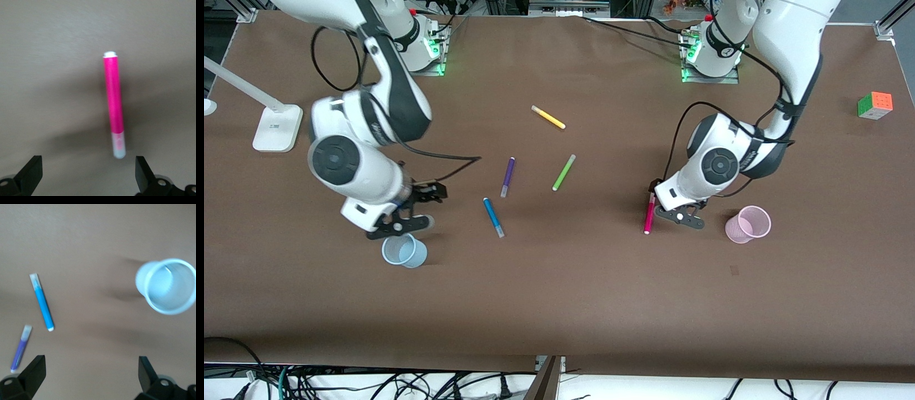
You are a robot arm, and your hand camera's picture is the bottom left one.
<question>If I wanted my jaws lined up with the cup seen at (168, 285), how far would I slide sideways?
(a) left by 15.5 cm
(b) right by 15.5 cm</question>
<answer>b</answer>
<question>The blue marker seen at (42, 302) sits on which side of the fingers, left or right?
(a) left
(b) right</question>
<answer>a</answer>
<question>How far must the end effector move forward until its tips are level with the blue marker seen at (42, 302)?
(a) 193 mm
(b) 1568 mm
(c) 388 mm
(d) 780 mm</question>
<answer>a</answer>
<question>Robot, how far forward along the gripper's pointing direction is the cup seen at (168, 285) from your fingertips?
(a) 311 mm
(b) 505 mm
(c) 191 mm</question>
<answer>c</answer>
